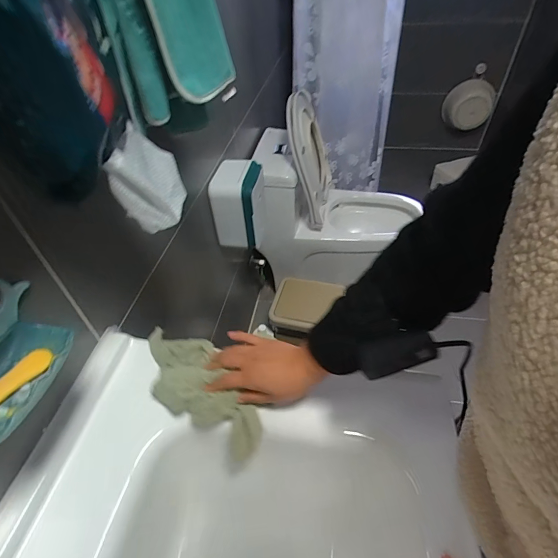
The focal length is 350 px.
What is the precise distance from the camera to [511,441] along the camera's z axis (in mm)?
189

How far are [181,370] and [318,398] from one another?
0.616ft

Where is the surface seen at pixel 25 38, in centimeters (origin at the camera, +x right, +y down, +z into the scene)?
(-16.9, -16.0, 23.0)

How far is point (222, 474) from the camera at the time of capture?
0.457 m

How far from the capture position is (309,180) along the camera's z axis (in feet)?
4.599

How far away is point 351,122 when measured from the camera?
1.581 meters

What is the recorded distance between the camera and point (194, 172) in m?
1.053

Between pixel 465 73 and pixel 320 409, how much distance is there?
272.8 centimetres

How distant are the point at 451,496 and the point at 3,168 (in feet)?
1.882

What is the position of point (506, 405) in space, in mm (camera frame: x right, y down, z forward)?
(127, 71, 193)

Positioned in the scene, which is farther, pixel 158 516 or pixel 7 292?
pixel 158 516

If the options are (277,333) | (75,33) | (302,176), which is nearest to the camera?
(75,33)

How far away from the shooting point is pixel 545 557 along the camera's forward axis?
0.224 m

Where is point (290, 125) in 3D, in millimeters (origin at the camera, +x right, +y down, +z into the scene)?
(41, -567, 1274)

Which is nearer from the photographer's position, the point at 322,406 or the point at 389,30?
the point at 322,406

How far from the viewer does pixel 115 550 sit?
1.308ft

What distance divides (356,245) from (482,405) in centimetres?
121.7

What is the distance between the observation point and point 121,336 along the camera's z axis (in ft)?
1.766

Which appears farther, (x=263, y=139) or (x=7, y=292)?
(x=263, y=139)

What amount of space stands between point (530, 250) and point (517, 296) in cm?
2.5

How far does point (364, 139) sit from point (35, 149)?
61.59 inches

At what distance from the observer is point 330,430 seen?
45.4cm

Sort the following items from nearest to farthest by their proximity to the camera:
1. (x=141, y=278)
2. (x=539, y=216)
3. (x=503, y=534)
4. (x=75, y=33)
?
1. (x=539, y=216)
2. (x=75, y=33)
3. (x=503, y=534)
4. (x=141, y=278)
